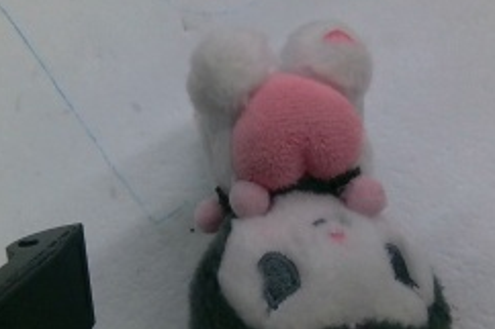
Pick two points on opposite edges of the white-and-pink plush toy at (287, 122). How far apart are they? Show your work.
Real size ≈ 3.9 cm
Edges: (200, 132), (361, 115)
Size in the image = sqrt((361 - 200)^2 + (132 - 115)^2) = 162 px
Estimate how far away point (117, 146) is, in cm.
16.2
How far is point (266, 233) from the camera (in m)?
0.095
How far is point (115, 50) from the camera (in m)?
0.174
